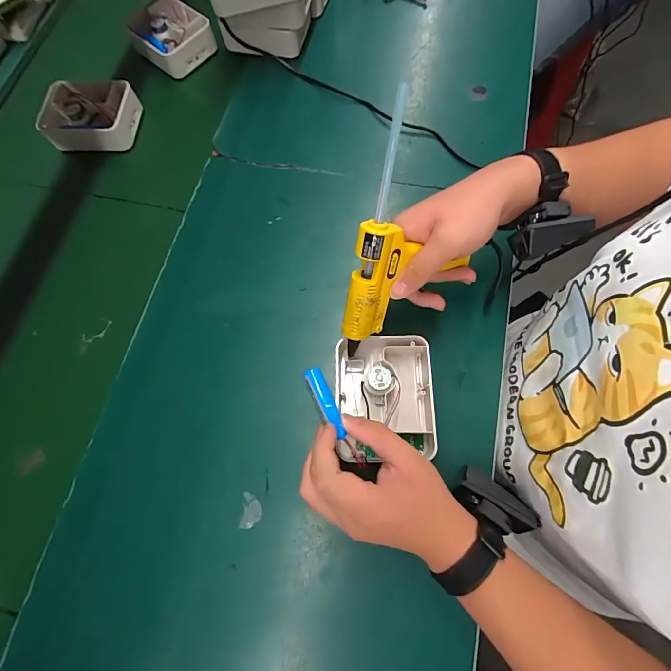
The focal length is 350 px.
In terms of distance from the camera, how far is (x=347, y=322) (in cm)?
34.7

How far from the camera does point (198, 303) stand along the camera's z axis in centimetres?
45.4

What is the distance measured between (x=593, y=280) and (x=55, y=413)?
587mm

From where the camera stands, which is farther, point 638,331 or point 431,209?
point 431,209

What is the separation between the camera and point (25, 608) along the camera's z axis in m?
0.357

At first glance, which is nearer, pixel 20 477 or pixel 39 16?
pixel 20 477

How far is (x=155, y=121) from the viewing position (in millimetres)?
599

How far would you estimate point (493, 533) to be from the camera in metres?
0.289

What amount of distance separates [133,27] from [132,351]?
0.552 metres

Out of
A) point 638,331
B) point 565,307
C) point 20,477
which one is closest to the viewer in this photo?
point 638,331

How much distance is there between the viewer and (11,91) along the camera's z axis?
623mm

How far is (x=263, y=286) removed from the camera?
17.98 inches

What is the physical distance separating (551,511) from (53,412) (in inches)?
21.33

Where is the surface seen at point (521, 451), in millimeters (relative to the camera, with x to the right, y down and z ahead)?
(184, 115, 351)

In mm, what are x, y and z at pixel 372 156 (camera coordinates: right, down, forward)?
(52, -249, 493)

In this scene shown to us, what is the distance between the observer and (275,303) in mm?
449

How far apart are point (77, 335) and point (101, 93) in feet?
1.306

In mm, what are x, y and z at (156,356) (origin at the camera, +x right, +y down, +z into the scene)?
(-220, 25, 435)

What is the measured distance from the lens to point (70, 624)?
35.1cm

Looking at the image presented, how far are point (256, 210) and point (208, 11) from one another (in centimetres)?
35.2

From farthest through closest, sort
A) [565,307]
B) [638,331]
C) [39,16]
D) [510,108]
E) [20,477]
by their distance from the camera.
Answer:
[39,16] > [510,108] > [20,477] > [565,307] > [638,331]

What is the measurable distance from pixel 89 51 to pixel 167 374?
728mm

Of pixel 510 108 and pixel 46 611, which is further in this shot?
pixel 510 108
